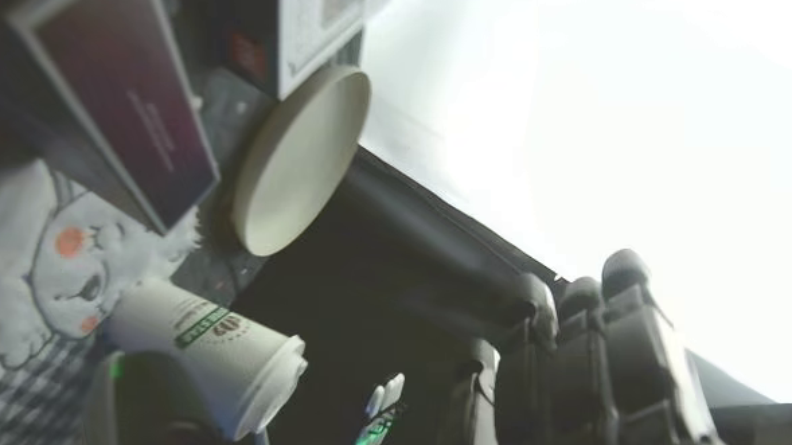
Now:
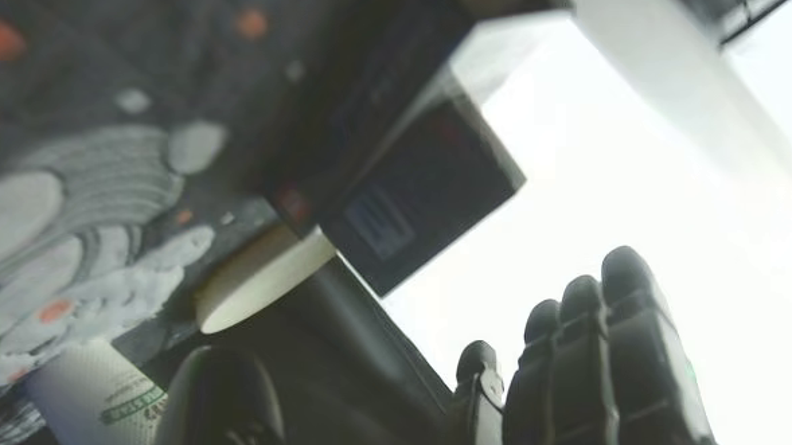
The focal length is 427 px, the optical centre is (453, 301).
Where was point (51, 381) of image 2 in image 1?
[124, 323]
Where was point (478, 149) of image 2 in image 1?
out of view
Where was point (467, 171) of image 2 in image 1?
out of view
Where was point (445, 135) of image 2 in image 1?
out of view
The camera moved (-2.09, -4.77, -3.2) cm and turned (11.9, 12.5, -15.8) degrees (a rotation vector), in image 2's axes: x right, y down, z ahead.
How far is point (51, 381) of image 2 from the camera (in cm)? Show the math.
Match in image 1: (124, 323)
Lens distortion: too large to triangulate
Estimated depth: about 23.3 cm
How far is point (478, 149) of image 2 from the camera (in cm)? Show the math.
Match in image 1: out of view, so can't triangulate
Estimated depth: about 19.1 cm
